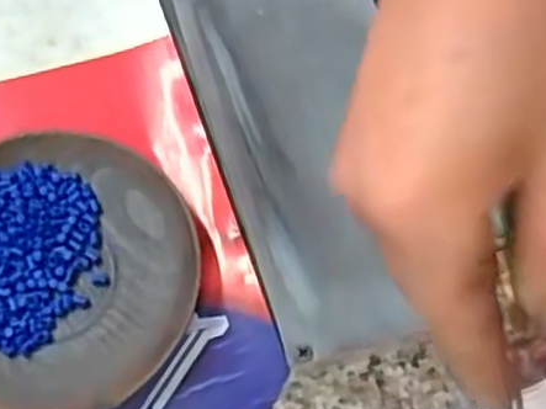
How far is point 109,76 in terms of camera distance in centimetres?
38.5

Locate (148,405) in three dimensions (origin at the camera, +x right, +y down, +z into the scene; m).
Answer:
(-0.046, 0.074, 0.324)

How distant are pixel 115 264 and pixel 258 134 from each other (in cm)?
8.2

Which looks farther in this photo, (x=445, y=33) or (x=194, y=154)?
(x=194, y=154)

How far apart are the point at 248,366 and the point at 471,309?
13.6 cm

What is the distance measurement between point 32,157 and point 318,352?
140 mm

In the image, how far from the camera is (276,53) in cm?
38.4

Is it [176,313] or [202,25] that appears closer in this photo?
[176,313]

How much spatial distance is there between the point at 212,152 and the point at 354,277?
0.266 ft

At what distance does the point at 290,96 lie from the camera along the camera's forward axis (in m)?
0.374

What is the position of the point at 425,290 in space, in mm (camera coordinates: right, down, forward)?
(38, 21, 211)

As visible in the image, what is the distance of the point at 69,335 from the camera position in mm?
331

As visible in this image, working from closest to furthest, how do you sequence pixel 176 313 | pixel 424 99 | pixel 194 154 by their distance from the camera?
1. pixel 424 99
2. pixel 176 313
3. pixel 194 154

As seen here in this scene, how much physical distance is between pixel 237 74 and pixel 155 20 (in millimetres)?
50

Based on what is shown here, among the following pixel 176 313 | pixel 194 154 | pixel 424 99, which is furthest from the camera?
pixel 194 154

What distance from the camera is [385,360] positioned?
0.312 metres

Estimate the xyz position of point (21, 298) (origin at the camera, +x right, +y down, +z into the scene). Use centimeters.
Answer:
(-9.5, 3.5, 33.0)

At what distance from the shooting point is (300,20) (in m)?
0.390

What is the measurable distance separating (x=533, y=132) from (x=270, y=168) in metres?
0.177

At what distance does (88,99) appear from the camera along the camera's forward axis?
0.380 m

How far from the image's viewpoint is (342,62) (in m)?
0.381

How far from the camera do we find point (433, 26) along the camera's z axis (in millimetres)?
205
